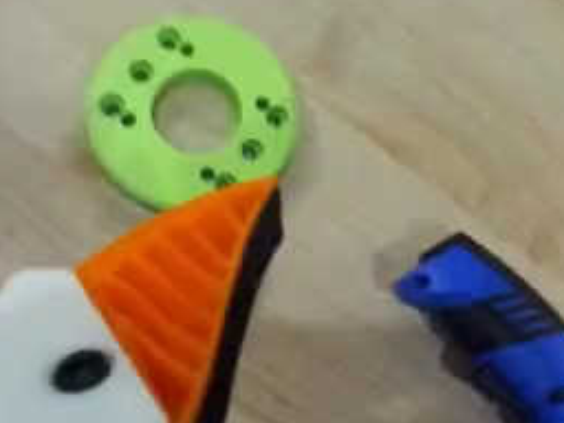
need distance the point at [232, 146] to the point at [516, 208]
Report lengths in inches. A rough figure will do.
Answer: roughly 6in
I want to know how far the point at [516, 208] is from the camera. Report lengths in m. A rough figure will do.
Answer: roughly 0.41m
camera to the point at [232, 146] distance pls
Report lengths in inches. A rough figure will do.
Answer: roughly 14in
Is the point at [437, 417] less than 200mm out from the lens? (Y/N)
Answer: N
